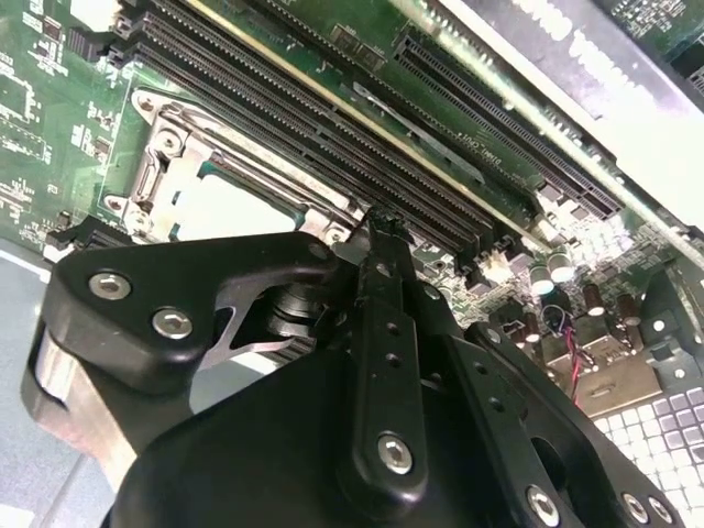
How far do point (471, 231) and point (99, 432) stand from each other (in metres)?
0.13

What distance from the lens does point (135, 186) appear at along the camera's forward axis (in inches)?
6.60

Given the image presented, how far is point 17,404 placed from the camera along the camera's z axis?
182 mm

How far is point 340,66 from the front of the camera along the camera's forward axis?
0.409 ft

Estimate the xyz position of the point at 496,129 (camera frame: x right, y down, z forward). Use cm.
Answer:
(4.3, -3.9, 12.8)

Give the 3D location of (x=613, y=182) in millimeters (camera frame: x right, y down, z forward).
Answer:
(40, -12, 67)

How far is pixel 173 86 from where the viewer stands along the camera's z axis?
0.471ft

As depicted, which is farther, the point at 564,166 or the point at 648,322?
the point at 648,322

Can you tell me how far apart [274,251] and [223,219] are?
0.254 feet

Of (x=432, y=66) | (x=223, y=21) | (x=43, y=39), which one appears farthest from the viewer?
(x=43, y=39)

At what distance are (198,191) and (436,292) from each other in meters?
0.10

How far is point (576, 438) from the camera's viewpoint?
0.09 metres

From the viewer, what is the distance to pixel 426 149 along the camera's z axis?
119 millimetres

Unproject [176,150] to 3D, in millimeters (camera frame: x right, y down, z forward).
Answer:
(-61, -39, 152)

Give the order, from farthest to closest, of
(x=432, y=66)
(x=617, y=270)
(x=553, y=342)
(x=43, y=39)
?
(x=553, y=342)
(x=617, y=270)
(x=43, y=39)
(x=432, y=66)

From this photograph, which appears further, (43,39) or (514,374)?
(43,39)

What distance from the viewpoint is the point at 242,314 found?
0.315 ft

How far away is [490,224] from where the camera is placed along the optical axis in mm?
158

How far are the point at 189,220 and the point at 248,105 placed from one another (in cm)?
5.7

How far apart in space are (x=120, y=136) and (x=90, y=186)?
1.32 inches

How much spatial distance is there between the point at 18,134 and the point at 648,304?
25.9cm

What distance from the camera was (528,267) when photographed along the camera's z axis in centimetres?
17.6
